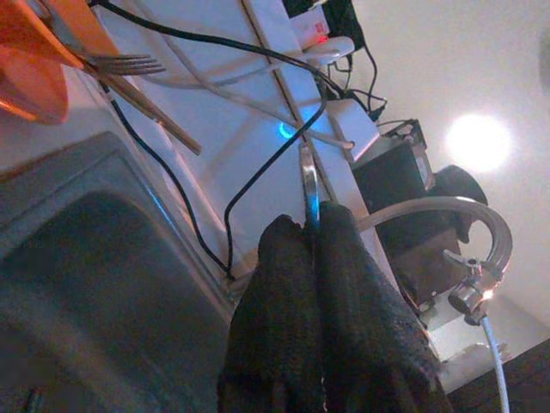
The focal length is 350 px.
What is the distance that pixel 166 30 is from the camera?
326 mm

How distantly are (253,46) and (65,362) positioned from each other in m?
0.387

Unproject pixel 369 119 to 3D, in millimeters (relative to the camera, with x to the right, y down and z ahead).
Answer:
(117, -109, 436)

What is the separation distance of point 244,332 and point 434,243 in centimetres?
68.8

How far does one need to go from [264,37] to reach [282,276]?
0.378m

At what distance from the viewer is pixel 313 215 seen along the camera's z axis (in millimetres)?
88

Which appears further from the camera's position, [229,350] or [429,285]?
[429,285]

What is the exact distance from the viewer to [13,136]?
213 millimetres

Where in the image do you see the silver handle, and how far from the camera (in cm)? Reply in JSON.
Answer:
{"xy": [308, 183], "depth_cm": 8.5}

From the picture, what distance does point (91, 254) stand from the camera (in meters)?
0.342

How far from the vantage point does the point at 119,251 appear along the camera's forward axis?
14.01 inches

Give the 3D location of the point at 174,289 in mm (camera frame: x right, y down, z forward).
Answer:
(-117, 97, 405)

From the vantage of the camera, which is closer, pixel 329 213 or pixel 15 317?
pixel 329 213

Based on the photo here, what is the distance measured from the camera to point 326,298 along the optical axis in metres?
0.069

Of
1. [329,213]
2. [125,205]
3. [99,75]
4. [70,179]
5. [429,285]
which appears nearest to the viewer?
[329,213]

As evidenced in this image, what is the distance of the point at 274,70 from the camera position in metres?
0.423

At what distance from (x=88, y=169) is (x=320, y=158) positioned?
0.911ft

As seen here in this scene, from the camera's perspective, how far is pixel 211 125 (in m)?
0.439
